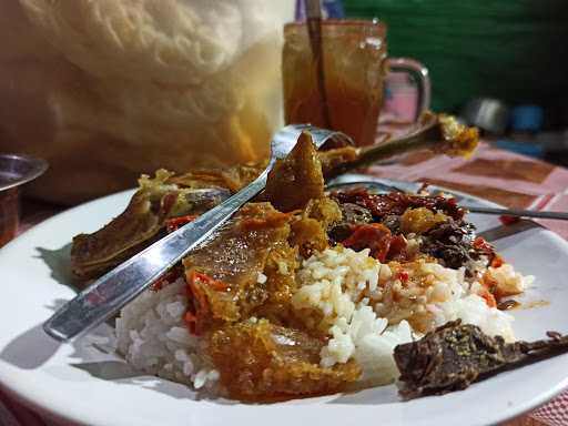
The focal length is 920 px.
Operator: How wide should I open the fingers to get around the glass mug at (344, 77)?
A. 10.3 cm
B. 17.9 cm
C. 31.2 cm
D. 54.3 cm
Robot: A
Operator: How long is the white rice at (336, 306)?
A. 6.3 cm
B. 8.8 cm
C. 12.3 cm
D. 17.3 cm
Robot: D
Operator: What is the distance between the camera and the glass mug at (344, 77)?
A. 97.8 cm
B. 27.3 cm
C. 63.9 cm
D. 41.8 cm
Robot: C
